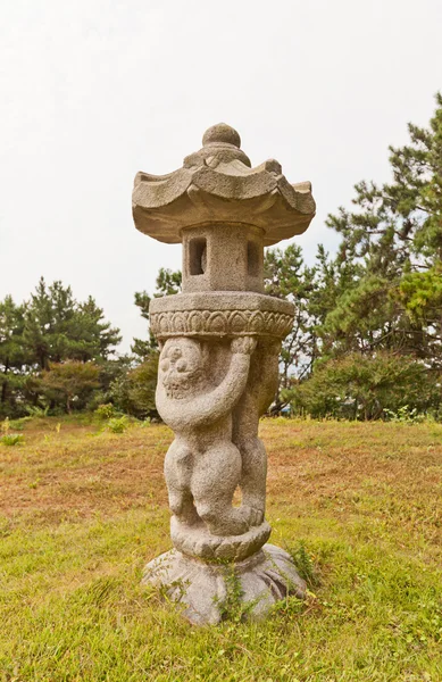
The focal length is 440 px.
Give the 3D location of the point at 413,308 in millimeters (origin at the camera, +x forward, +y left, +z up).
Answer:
(7402, -3234, 545)

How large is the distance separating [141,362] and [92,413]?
9.91 feet

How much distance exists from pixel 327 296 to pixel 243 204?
1292 centimetres

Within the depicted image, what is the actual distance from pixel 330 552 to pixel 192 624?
1.28 meters

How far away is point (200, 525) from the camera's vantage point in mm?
2773

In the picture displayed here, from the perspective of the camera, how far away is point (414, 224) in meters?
13.2

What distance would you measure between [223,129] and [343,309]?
26.4 ft

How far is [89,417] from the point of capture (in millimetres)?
16797

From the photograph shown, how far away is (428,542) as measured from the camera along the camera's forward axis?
3.48 m

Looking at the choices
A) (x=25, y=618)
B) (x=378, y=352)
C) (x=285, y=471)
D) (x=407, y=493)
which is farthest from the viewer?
(x=378, y=352)

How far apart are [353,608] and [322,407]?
9142mm

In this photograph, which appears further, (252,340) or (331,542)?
(331,542)

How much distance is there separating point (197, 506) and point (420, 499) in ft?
9.34

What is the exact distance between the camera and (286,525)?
3.84 meters

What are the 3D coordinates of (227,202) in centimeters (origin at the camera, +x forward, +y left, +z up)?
(253, -4, 79)

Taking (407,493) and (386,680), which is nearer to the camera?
(386,680)

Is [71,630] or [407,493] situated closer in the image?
[71,630]

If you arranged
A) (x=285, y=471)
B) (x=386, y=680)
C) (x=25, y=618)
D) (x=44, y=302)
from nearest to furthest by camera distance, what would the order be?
(x=386, y=680) → (x=25, y=618) → (x=285, y=471) → (x=44, y=302)

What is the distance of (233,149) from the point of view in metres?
2.83

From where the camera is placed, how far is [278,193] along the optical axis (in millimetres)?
2525

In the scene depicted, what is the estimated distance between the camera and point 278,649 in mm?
2178

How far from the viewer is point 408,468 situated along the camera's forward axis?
5.48 metres

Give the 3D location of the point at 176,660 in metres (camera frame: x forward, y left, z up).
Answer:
(2.09, 0.21, -1.52)
